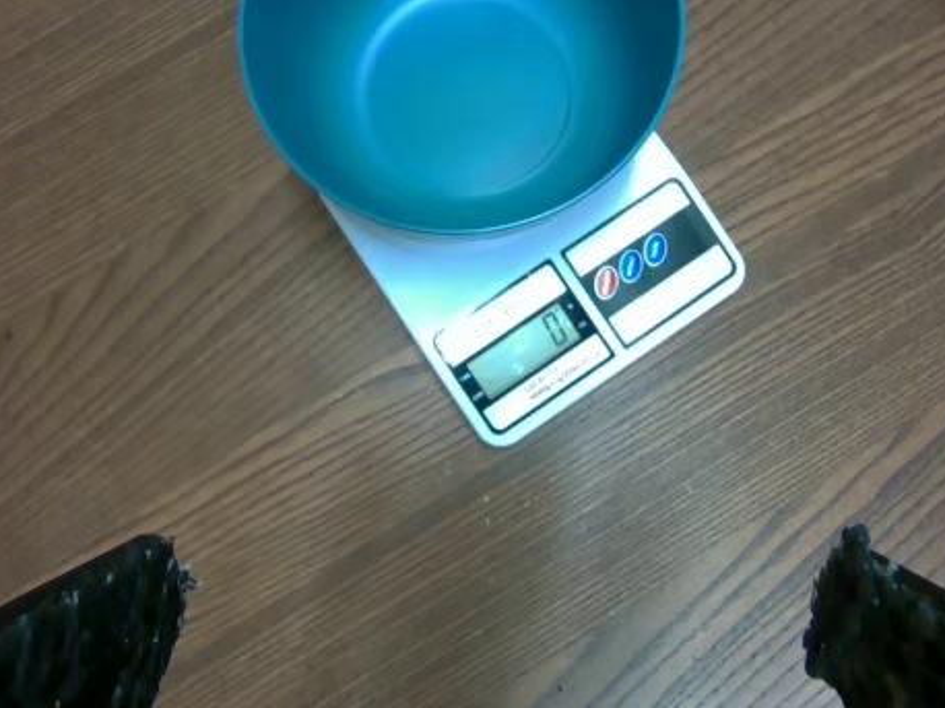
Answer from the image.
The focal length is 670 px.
fingertips to the blue bowl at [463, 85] under 0.6 m? (Y/N)
Y.
Forward distance along the approach axis, fingertips to the white scale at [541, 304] in m?
0.220 m.
The white scale: left or right of the hand?
Right.
